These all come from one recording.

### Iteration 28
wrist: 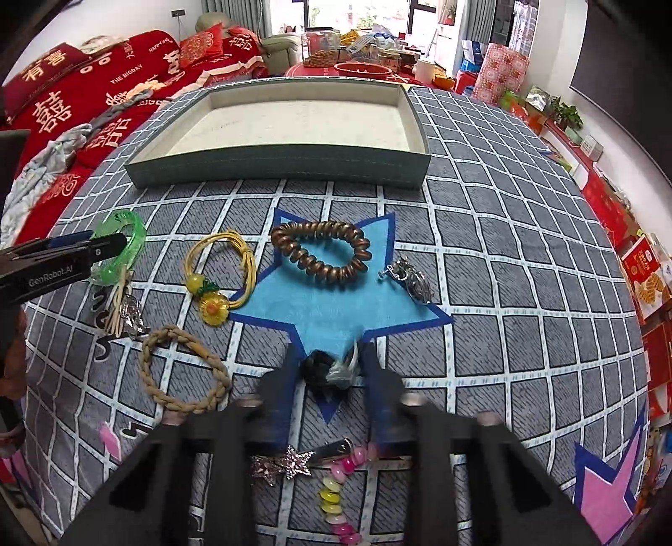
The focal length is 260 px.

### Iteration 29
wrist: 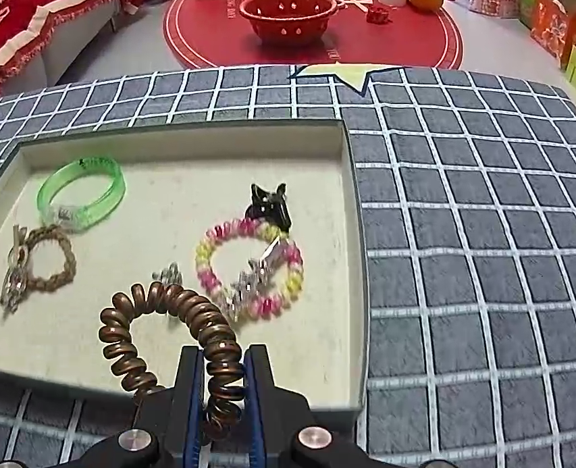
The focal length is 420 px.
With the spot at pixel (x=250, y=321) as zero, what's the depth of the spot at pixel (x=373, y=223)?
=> Looks like 49 mm.
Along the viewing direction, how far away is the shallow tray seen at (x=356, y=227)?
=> Estimated at 245 mm.
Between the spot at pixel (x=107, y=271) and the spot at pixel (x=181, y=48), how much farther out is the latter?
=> Just about 501 mm.
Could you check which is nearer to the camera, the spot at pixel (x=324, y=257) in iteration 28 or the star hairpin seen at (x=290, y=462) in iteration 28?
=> The star hairpin seen at (x=290, y=462) in iteration 28 is closer.
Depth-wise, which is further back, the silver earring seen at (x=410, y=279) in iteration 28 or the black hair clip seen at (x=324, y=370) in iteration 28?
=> Looks like the silver earring.
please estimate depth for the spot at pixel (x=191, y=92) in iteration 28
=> About 392 mm from the camera.
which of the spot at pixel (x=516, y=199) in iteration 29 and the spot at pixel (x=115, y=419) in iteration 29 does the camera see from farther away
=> The spot at pixel (x=516, y=199) in iteration 29, by depth.
